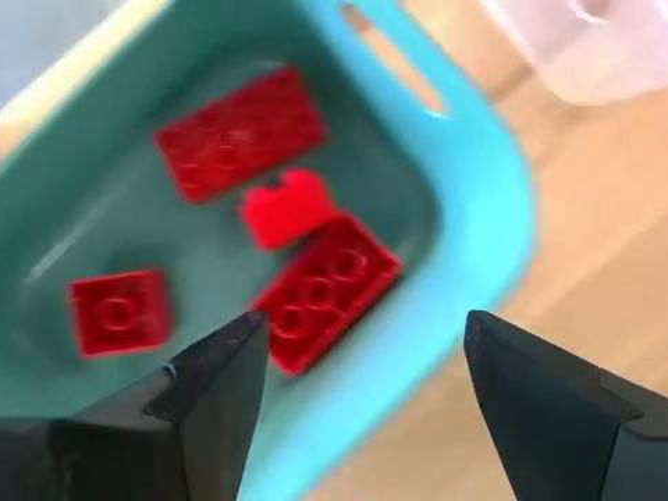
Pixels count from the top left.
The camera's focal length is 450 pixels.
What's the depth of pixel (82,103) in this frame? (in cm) Approximately 15.7 cm.
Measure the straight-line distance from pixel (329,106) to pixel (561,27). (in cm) It's about 11.1 cm.
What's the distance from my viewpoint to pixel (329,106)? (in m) I'd say 0.200 m.
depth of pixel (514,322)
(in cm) Maybe 20.7 cm.
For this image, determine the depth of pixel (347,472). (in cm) The camera is 20.8 cm from pixel (347,472).
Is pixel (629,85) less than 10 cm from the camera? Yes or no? no
